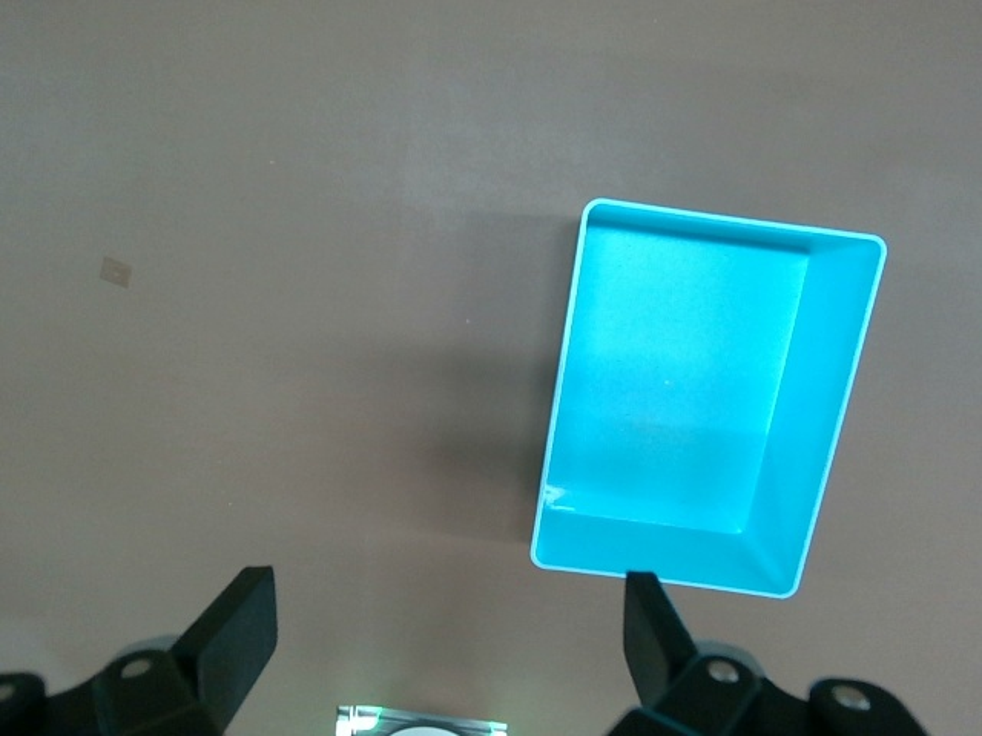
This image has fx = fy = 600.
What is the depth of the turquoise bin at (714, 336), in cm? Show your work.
Real span ≈ 25.3 cm
Edges: (558, 378), (842, 421)
Span in the image = sqrt((842 - 558)^2 + (421 - 378)^2) = 287 px
Distance = focal length * real span / span in the image = 600 * 25.3 / 287 = 52.9 cm
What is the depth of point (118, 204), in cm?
56.9
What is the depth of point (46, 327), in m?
0.596
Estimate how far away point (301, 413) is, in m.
0.609
